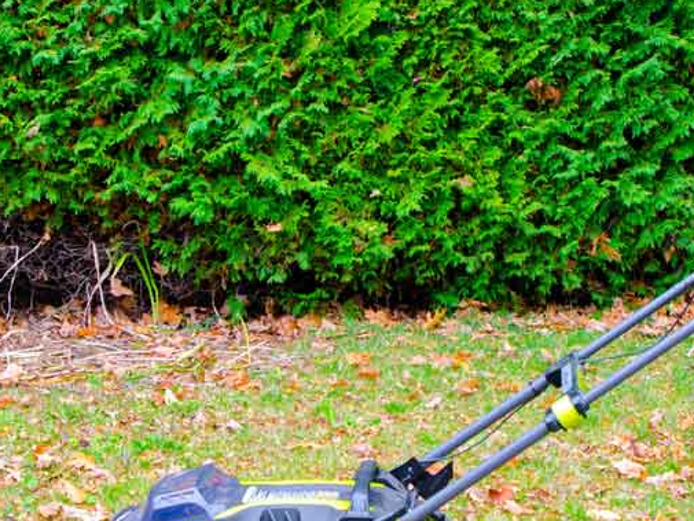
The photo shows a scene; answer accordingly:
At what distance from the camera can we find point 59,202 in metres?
7.77

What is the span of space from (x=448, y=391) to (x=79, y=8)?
2.61m

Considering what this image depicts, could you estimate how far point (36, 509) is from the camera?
5.56 m

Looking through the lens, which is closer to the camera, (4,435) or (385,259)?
(4,435)

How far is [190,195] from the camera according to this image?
25.4 ft

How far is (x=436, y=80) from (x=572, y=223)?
1043mm

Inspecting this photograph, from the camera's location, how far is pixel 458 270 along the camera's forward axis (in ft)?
26.9

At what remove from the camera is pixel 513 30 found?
7594 mm

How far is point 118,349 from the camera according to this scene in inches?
299

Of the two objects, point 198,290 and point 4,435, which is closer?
point 4,435

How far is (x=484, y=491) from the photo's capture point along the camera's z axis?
19.1ft

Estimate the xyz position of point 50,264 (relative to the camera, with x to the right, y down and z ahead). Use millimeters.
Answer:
(-1613, 22, 8127)

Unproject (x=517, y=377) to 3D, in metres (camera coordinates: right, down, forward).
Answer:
(0.81, 0.55, 7.13)

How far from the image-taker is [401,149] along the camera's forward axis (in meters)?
7.72

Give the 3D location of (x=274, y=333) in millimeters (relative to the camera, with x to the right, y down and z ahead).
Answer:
(-389, 388, 7986)

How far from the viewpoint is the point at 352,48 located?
25.0ft

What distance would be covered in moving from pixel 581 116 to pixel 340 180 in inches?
51.0

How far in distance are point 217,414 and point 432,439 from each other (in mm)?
983

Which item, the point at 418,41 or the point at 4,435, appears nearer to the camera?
the point at 4,435

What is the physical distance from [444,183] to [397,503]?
11.7 ft

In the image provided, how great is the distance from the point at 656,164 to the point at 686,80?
46cm
